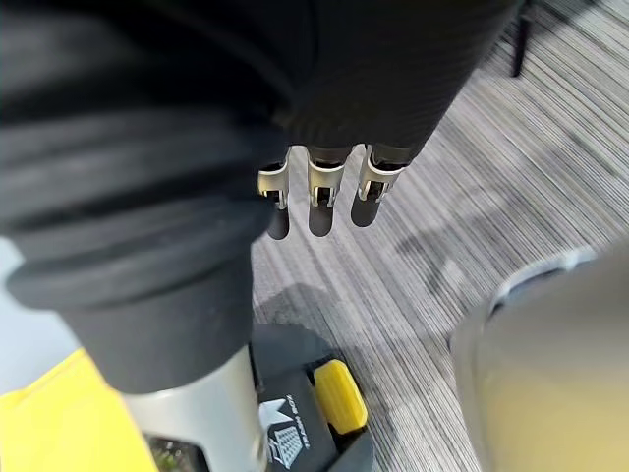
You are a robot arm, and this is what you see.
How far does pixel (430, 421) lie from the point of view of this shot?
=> approximately 50.0 cm
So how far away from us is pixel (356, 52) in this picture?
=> approximately 4.9 cm
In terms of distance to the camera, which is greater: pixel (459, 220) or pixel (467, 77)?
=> pixel (459, 220)
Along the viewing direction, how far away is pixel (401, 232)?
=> approximately 57.9 cm
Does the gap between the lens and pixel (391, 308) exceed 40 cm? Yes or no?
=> yes
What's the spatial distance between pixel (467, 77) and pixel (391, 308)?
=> approximately 53.6 cm
